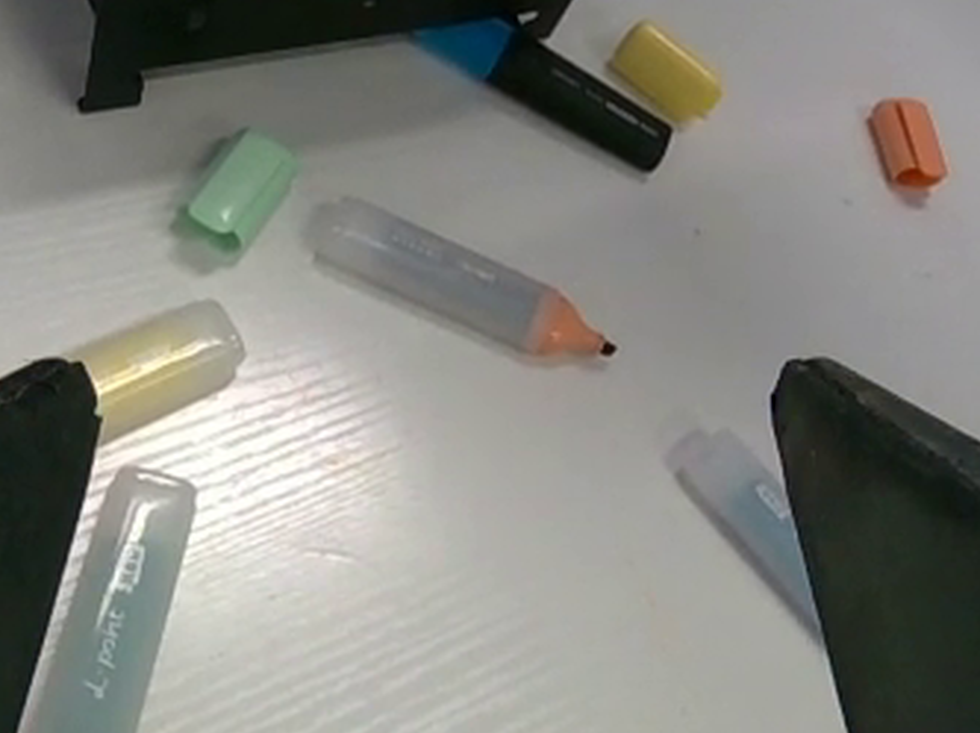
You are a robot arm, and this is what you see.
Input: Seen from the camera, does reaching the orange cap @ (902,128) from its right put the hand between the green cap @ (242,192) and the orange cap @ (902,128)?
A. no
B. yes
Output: A
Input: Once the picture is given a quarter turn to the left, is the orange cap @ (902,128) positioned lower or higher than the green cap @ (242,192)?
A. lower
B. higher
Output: B
